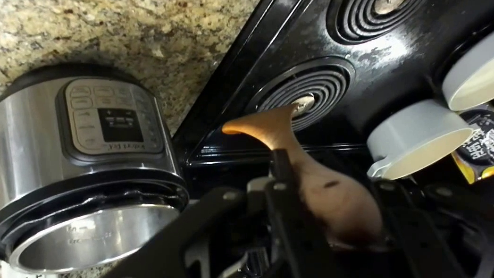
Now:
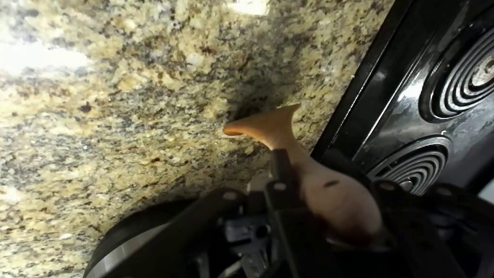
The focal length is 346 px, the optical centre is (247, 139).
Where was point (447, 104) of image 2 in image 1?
[350, 25]
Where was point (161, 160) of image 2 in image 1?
[74, 13]
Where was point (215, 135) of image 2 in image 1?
[132, 1]
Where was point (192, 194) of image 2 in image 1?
[106, 61]
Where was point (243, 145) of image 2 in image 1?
[161, 21]
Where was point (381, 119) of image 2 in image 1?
[290, 22]
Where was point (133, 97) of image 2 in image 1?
out of view
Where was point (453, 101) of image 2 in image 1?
[356, 24]
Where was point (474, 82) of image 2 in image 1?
[376, 9]
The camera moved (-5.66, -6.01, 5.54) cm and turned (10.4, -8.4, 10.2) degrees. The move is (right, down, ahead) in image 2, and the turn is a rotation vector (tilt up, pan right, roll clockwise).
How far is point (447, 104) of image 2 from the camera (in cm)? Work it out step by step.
Same point in image 1: (350, 25)
Lens distortion: small
With the camera's turn undone = (350, 25) rotated by (-10.4, 8.4, -10.2) degrees = (385, 66)
Shift in x = 385 - 447 = -62 px
Pixels from centre = 385 - 247 = 138 px
Depth = (focal length * move right - pixels from centre * move ahead) / shift = (346 * (-5.66) - 138 * 5.54) / (-62) = (-1958.36 - 764.52) / (-62) = -2722.88 / (-62) = 43.9 cm
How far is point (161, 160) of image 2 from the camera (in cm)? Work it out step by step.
Same point in image 1: (74, 13)
Lens distortion: small
With the camera's turn undone = (74, 13) rotated by (-10.4, 8.4, -10.2) degrees = (127, 110)
Shift in y = 110 - 160 = -50 px
Pixels from centre = 110 - 139 = -29 px
Depth = (focal length * move down - pixels from centre * move ahead) / shift = (346 * (-6.01) - (-29) * 5.54) / (-50) = (-2079.46 - (-160.66)) / (-50) = -1918.8 / (-50) = 38.4 cm
